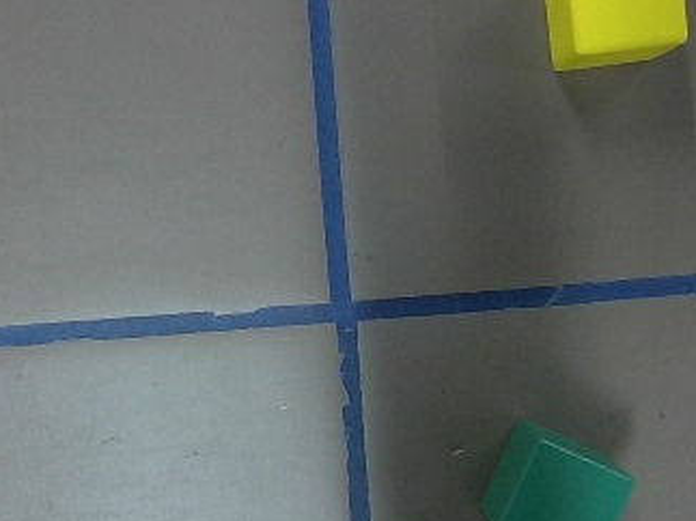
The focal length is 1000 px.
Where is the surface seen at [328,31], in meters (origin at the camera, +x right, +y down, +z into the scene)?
(-0.009, -0.108, 0.481)

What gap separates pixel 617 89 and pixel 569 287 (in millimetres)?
97

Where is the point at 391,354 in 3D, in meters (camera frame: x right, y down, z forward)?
(0.021, 0.046, 0.487)

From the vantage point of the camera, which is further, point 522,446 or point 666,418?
point 666,418

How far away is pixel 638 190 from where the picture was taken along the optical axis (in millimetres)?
486

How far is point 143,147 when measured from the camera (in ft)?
1.58

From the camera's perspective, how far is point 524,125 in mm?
484

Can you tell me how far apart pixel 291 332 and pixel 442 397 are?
8.1 cm

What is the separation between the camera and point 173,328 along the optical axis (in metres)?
0.48

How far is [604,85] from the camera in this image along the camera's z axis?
0.48 metres

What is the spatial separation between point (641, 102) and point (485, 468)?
7.61 inches

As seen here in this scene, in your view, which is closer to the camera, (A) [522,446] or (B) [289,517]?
(A) [522,446]

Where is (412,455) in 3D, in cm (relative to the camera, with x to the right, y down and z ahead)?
(3.2, 9.7, 48.9)

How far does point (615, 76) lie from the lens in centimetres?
48.4

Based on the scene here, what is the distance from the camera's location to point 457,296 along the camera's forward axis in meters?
0.49

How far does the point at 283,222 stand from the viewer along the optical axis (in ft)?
1.59

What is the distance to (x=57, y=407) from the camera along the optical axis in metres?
0.48

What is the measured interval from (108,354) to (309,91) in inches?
6.27

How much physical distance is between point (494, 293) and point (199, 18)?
0.630 feet

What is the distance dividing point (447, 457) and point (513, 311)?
80 mm
